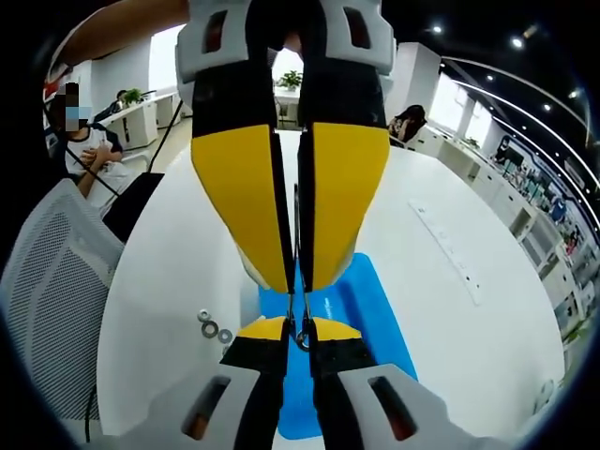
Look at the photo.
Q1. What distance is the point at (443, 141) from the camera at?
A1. about 2074 mm

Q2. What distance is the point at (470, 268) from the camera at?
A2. about 293 mm

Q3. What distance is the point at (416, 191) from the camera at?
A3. about 482 mm

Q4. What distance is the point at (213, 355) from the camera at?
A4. about 155 mm

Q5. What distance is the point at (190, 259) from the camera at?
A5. about 235 mm

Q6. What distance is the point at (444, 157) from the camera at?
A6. about 2204 mm

